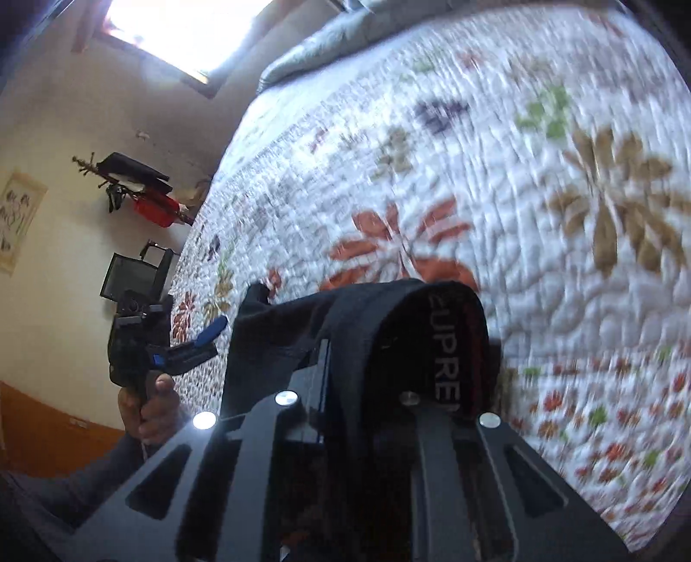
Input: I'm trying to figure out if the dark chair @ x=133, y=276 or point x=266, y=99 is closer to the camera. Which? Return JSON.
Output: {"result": "point x=266, y=99"}
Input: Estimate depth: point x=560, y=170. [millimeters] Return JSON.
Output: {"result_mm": 138}
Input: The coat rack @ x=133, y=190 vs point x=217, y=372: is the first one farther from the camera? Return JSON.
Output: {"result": true}
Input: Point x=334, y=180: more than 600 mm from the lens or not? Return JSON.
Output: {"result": false}
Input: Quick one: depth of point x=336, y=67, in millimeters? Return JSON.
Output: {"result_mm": 690}
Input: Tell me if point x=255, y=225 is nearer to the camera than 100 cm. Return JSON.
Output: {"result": true}
